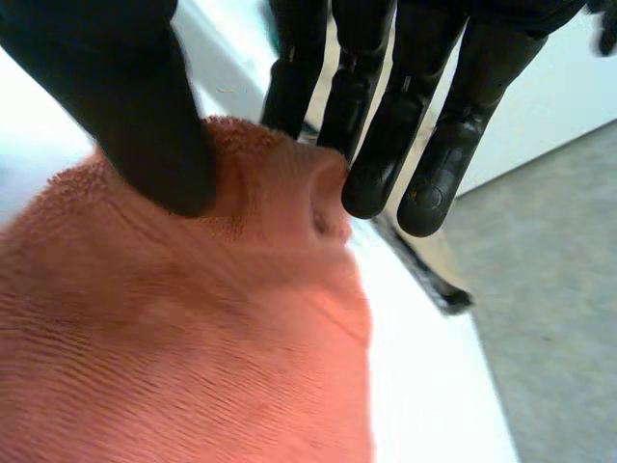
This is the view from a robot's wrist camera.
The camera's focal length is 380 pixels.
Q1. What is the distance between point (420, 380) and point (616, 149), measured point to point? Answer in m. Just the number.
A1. 0.635

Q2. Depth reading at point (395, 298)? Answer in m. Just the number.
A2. 0.404

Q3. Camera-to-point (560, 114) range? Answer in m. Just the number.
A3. 0.708

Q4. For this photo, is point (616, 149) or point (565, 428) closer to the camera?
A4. point (565, 428)

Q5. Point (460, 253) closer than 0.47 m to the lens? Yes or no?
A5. No.

